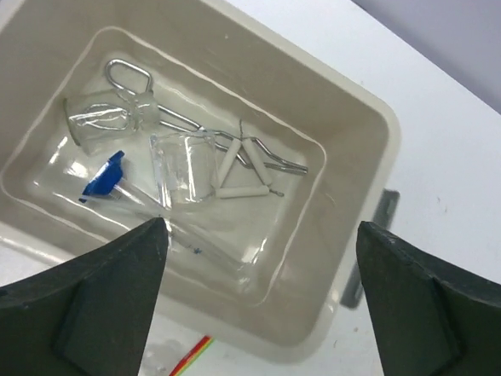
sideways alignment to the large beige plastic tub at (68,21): 15.3 centimeters to the left
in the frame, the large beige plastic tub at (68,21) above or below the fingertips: above
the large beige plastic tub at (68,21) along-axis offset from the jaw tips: 19.7 centimeters
